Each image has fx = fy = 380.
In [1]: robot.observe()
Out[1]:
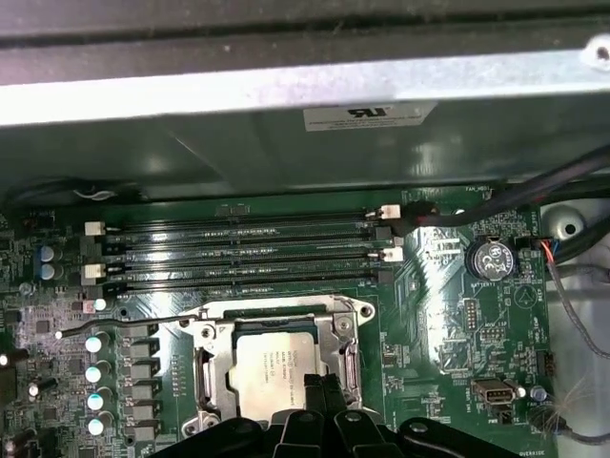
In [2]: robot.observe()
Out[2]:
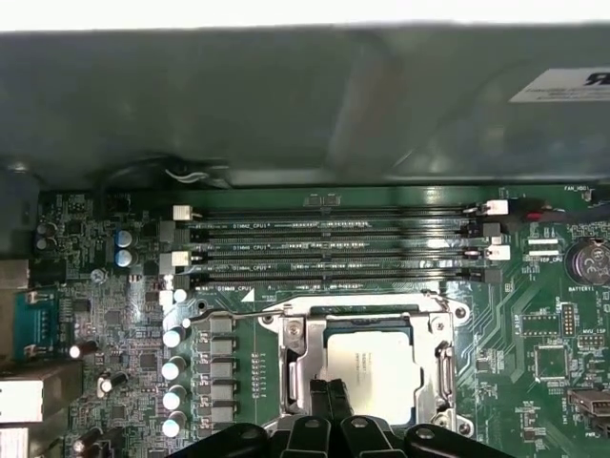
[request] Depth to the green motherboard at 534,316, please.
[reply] 0.185 meters
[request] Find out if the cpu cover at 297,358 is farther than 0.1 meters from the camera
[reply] yes
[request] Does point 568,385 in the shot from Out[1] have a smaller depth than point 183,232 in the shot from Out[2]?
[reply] no
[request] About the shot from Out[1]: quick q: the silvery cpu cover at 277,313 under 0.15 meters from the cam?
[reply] no
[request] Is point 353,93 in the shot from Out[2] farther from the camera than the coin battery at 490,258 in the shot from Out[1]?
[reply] no
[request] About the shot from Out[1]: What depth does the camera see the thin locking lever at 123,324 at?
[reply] 0.190 meters
